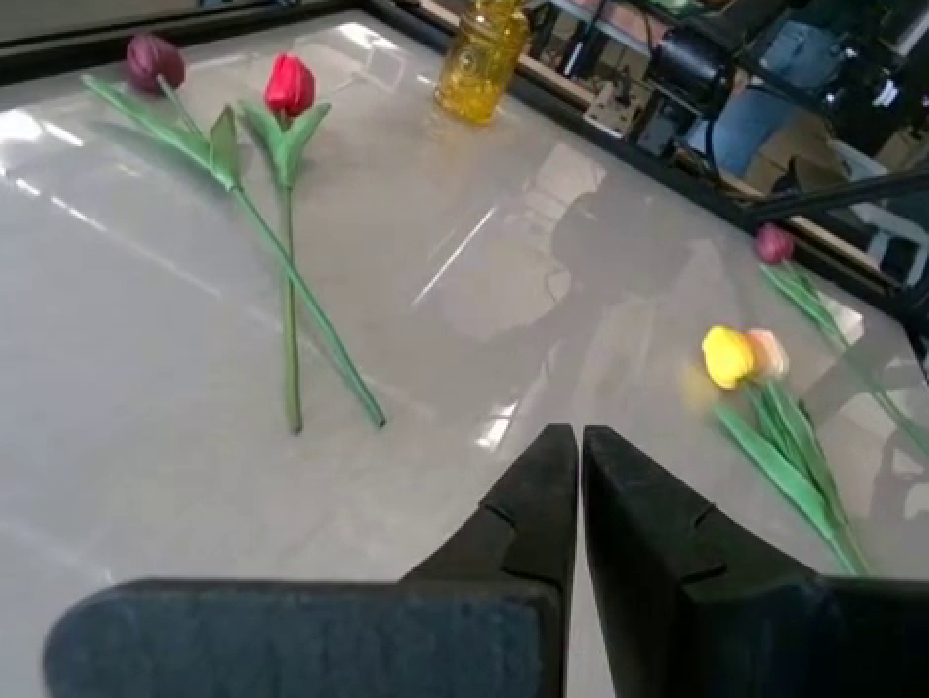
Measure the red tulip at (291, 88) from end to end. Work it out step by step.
True span ~ 4.3 cm
Edge pixels: (283, 116), (301, 61)
Span in the image = sqrt((301 - 283)**2 + (116 - 61)**2) = 58 px
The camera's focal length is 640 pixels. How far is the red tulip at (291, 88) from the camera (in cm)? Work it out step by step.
Distance from the camera = focal length * true span / span in the image = 640 * 4.3 / 58 = 47.4 cm
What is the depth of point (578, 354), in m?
0.418
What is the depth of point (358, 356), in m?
0.334
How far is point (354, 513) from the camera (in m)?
0.269
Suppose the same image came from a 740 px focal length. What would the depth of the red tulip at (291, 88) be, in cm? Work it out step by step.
Distance from the camera = focal length * true span / span in the image = 740 * 4.3 / 58 = 54.9 cm
